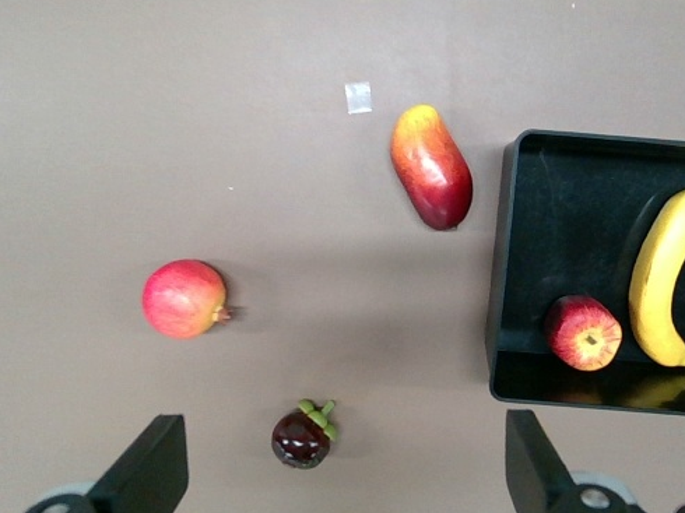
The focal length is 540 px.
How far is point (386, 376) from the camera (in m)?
0.586
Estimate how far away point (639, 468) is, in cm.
59.2
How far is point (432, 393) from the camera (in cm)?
58.6
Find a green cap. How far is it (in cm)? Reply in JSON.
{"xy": [318, 418], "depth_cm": 56.2}
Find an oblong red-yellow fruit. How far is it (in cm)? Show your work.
Location: (431, 167)
Edge pixels: (401, 115), (460, 221)
Span in pixels = sqrt((460 - 401)**2 + (221 - 115)**2) = 121 px
Real span ~ 11.6 cm
Depth = focal length * real span / span in pixels = 540 * 11.6 / 121 = 51.8 cm
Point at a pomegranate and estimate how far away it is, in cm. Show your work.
Location: (185, 297)
Edge pixels: (143, 306), (227, 292)
Span in pixels = sqrt((227 - 143)**2 + (306 - 292)**2) = 85 px
Real span ~ 7.9 cm
Depth = focal length * real span / span in pixels = 540 * 7.9 / 85 = 50.2 cm
